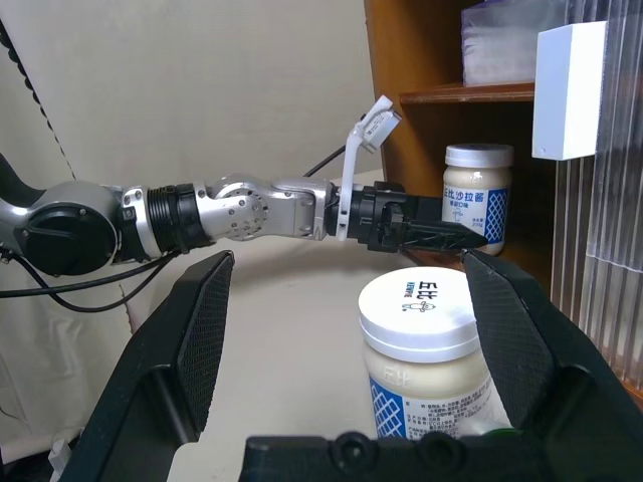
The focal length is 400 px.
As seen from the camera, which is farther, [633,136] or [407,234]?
[407,234]

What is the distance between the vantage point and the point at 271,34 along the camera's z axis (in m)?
0.837

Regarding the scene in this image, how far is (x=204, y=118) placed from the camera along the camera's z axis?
0.873m

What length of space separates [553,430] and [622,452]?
13 millimetres

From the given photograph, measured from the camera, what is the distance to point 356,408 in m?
0.229

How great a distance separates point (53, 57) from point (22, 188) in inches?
26.02

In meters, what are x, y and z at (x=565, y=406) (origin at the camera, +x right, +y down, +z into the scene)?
(0.044, 0.029, 0.068)

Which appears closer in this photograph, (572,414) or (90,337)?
(572,414)

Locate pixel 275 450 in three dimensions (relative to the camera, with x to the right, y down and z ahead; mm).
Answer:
(-6, 32, 60)

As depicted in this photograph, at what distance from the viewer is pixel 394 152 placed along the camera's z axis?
0.359m

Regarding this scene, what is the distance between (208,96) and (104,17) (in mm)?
244

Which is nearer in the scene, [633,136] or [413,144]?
[633,136]

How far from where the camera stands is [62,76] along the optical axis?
0.802 metres

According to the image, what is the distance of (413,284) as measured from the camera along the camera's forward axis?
0.180 m

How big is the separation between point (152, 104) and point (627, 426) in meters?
0.942

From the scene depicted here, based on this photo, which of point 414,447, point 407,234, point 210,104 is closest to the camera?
point 414,447

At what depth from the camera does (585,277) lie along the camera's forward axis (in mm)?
198

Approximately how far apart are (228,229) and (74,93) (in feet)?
2.297

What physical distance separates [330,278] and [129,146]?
686 mm

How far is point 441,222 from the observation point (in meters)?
0.326

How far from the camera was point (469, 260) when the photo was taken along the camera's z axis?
10.6 cm

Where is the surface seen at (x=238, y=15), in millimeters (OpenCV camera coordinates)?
(-155, -478, 817)

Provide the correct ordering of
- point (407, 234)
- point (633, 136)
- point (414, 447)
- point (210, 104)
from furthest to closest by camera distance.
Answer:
1. point (210, 104)
2. point (407, 234)
3. point (633, 136)
4. point (414, 447)
